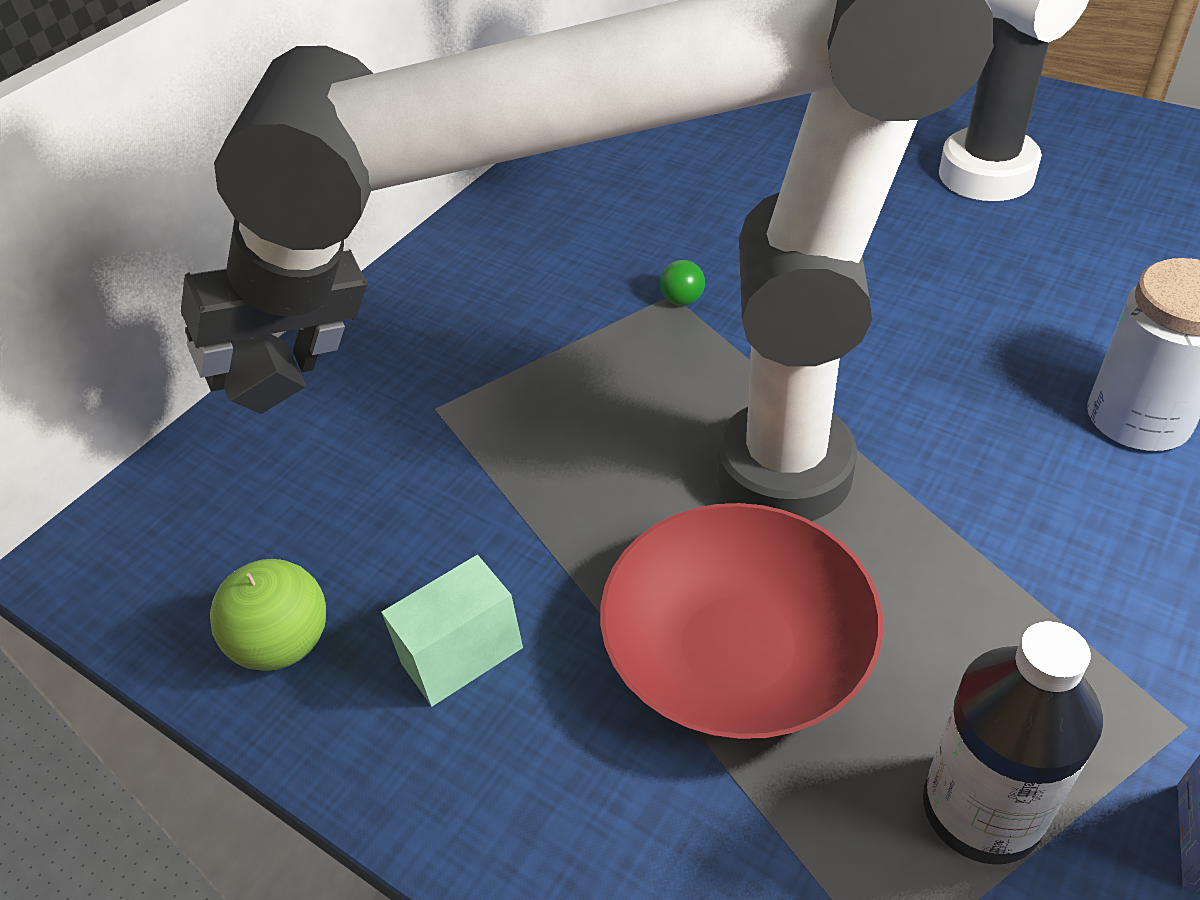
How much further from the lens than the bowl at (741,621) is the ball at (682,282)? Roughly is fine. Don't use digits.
two hundred seven millimetres
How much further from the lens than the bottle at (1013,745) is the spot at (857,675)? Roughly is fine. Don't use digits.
one hundred thirty-three millimetres
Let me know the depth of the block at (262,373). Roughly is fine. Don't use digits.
seven hundred twenty-one millimetres
